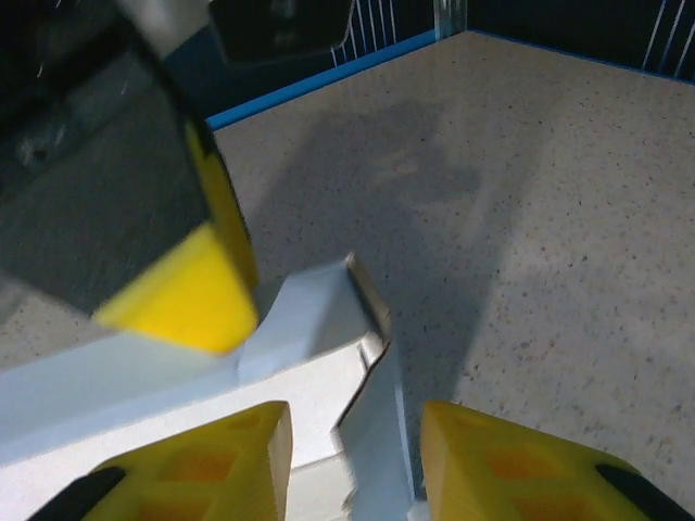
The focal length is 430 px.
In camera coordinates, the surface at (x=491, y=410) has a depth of 22 centimetres.
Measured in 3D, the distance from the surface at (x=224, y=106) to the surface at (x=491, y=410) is 55 centimetres.
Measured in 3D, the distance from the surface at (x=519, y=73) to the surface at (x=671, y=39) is 15 centimetres.
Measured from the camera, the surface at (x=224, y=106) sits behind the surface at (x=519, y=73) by 10 centimetres.
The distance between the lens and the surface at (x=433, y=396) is 23 centimetres.
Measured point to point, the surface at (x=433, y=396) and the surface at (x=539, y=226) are 16 centimetres apart.
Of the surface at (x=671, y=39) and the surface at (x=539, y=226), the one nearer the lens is the surface at (x=539, y=226).
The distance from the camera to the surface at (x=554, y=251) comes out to 29 centimetres.
